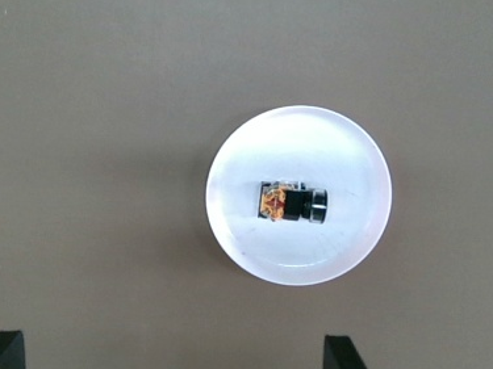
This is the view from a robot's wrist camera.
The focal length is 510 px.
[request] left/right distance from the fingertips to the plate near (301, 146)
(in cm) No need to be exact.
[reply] About 10 cm right, I think.
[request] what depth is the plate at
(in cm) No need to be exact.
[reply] Approximately 51 cm.
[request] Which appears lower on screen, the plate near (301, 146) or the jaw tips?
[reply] In the camera image, the jaw tips appear lower than the plate near (301, 146).
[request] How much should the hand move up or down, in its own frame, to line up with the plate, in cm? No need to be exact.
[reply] Around 3 cm up, I think.
